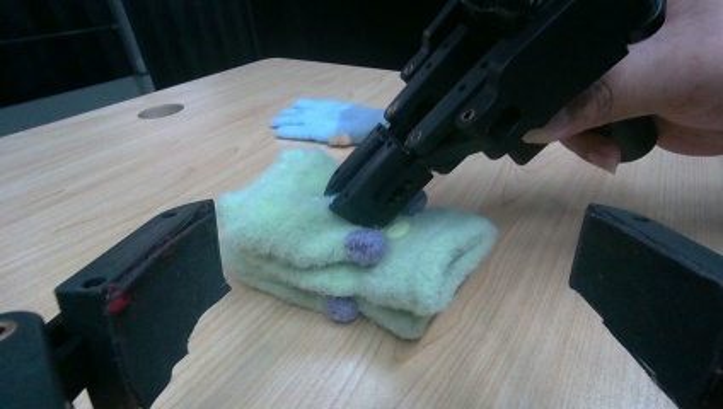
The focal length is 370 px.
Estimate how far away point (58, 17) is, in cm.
132.6
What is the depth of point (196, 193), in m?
0.259
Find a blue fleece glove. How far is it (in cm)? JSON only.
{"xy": [329, 121], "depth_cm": 33.1}
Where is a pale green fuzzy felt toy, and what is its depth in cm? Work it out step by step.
Position in the image: (292, 244)
Edges: (227, 194), (455, 288)
Span in pixels = √((455 − 227)² + (288 − 194)²) = 247 px
Real span ≈ 10.1 cm
Distance from the camera = focal length × real span ÷ span in pixels = 370 × 10.1 ÷ 247 = 15.1 cm
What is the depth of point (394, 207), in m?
0.148
